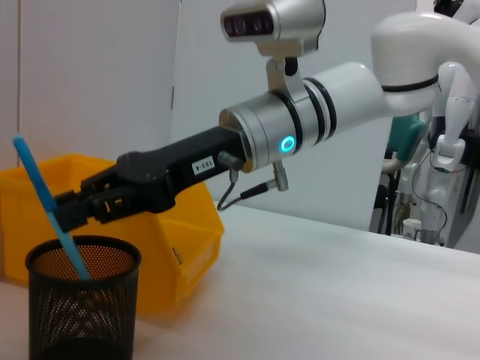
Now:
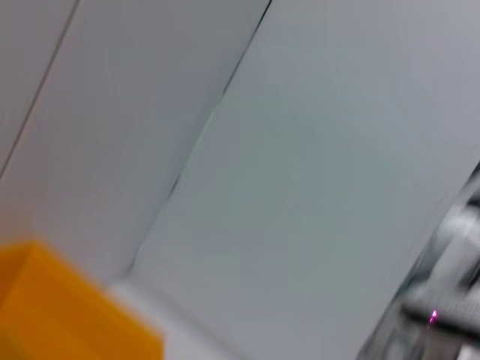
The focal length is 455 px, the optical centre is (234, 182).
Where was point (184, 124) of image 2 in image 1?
[145, 116]
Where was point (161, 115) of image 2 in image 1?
[122, 108]
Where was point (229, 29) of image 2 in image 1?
[151, 19]
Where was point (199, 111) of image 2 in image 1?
[155, 102]
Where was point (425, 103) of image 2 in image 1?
[335, 17]
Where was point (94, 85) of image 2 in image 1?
[54, 81]
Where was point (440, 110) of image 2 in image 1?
[349, 18]
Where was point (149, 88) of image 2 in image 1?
[102, 81]
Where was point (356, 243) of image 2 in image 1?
[331, 160]
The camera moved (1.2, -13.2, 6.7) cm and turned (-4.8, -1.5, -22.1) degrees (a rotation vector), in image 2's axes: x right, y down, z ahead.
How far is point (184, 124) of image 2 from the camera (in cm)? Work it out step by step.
Match in image 1: (145, 116)
Lens distortion: small
With the camera's turn undone = (145, 116) rotated by (4.8, 1.5, 22.1) degrees = (195, 51)
Shift in y = 51 - 124 = -73 px
Pixels from centre = 51 - 182 = -131 px
Depth = (focal length * move down - pixels from centre * move ahead) / shift = (455 * (-13.2) - (-131) * 6.7) / (-73) = (-6006 - (-877.7)) / (-73) = -5128.3 / (-73) = 70.3 cm
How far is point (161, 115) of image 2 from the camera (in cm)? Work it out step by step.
Match in image 1: (122, 108)
Lens distortion: small
With the camera's turn undone = (122, 108) rotated by (4.8, 1.5, 22.1) degrees = (176, 34)
Shift in y = 34 - 115 = -81 px
Pixels from centre = 34 - 182 = -148 px
Depth = (focal length * move down - pixels from centre * move ahead) / shift = (455 * (-13.2) - (-148) * 6.7) / (-81) = (-6006 - (-991.6)) / (-81) = -5014.4 / (-81) = 61.9 cm
